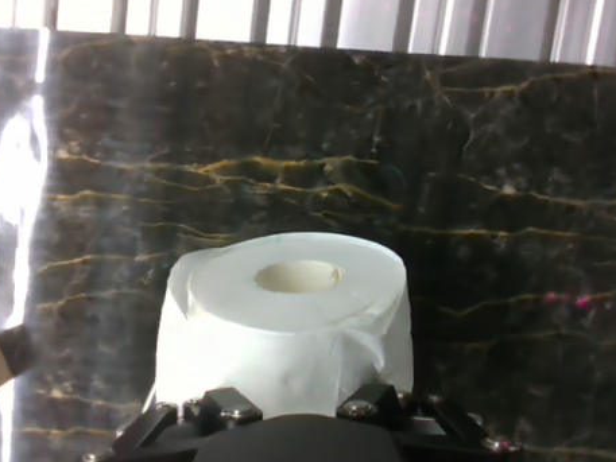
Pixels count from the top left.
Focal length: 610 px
> What's the z-distance of the spot at pixel (x=104, y=318) from the camera?
37.3 cm
> What's the range from the camera to the spot at pixel (x=151, y=93)?
35.3 cm
> What's the distance to the spot at pixel (x=121, y=396) from the camera position?
37.8 cm
> The spot at pixel (x=132, y=221) — depth?
36.4 cm
> The spot at pixel (x=498, y=221) is how far from the camera?
35.1 cm
> Give me the depth of the spot at pixel (x=72, y=94).
35.6 cm
> How far is it from the spot at pixel (x=132, y=221) over to the spot at pixel (x=121, y=396)?
10.9 cm
> What's the z-distance of the spot at pixel (x=117, y=369) from the camera?
37.6 cm
